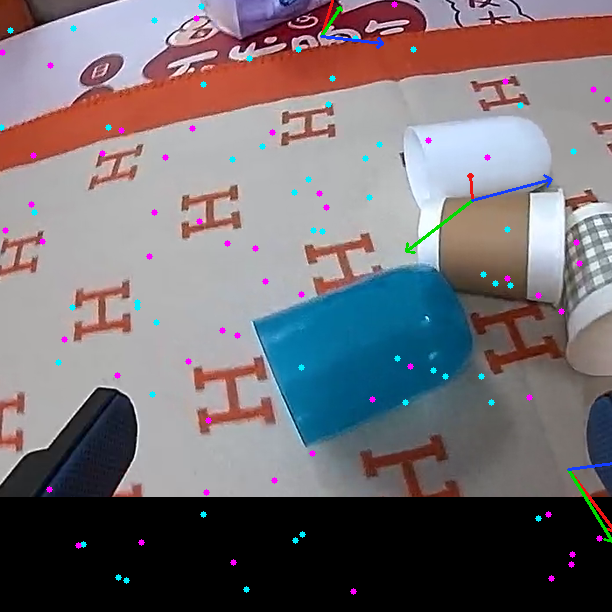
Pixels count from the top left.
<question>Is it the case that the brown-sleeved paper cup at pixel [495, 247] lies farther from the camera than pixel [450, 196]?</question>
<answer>No</answer>
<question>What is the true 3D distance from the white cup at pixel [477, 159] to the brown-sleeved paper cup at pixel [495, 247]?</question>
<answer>7.2 centimetres</answer>
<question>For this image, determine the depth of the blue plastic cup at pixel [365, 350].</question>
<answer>25.9 centimetres</answer>
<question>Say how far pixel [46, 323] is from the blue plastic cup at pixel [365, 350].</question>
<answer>23.9 centimetres</answer>
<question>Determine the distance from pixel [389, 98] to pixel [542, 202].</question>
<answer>21.3 centimetres</answer>
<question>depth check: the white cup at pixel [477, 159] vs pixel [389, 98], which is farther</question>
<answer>Pixel [389, 98]</answer>
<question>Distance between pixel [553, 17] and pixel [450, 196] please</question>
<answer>34.5 centimetres</answer>
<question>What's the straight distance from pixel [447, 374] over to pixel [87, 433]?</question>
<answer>21.5 centimetres</answer>
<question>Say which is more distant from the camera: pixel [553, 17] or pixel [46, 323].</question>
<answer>Pixel [553, 17]</answer>
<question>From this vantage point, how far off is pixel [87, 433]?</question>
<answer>9.2 centimetres</answer>
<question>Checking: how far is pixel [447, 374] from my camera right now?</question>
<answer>27.0 centimetres</answer>
